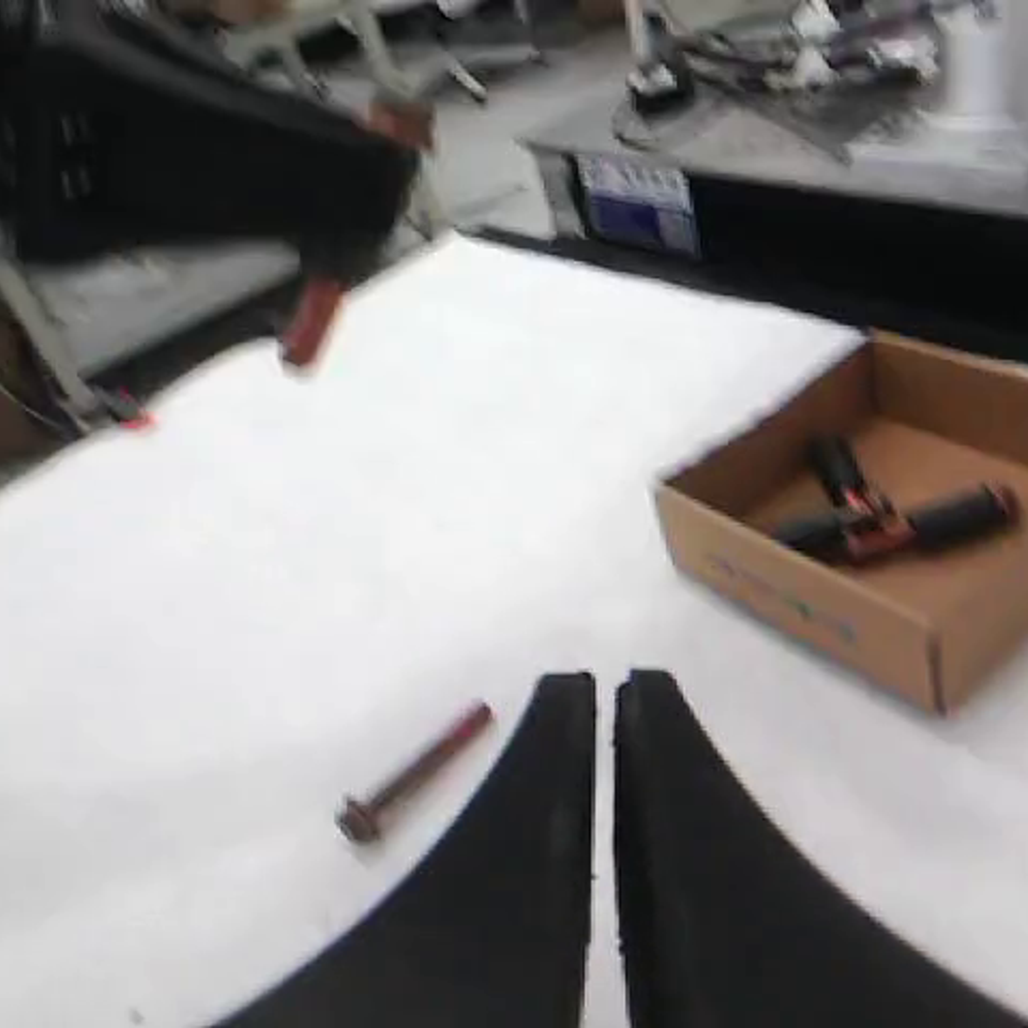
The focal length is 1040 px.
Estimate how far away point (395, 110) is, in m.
0.215
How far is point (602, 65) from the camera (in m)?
3.287
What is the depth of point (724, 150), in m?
0.744
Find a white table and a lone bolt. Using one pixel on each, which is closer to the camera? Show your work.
White table: pixel (230, 557), depth ≈ 58.2 cm
Lone bolt: pixel (414, 774), depth ≈ 41.8 cm
Comparison: 41.8 < 58.2
Closer to the camera: lone bolt
